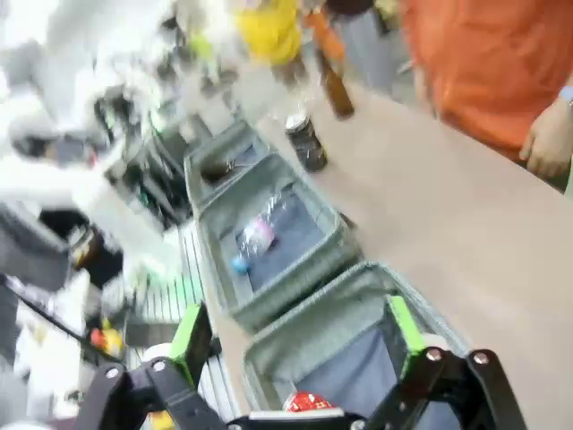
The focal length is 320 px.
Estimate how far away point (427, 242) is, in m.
0.46
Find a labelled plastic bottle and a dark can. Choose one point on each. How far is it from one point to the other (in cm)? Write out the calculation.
Labelled plastic bottle: pixel (260, 235), depth ≈ 59.2 cm
Dark can: pixel (299, 129), depth ≈ 62.3 cm
Gap across the image ≈ 21.9 cm
Depth gap = 62.3 - 59.2 = 3.1 cm
Total distance = √(gap across the image² + depth gap²) = √(21.9² + 3.1²) = 22.1 cm
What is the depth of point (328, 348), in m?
0.42
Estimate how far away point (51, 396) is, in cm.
64.9
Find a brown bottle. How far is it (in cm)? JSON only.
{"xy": [333, 84], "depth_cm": 74.2}
